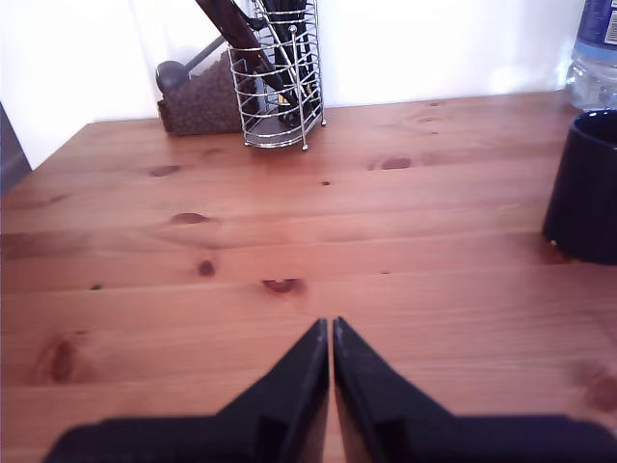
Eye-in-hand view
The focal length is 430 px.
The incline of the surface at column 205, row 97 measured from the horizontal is 90°.
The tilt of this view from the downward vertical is 57°.
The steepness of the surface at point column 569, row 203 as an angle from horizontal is 89°.
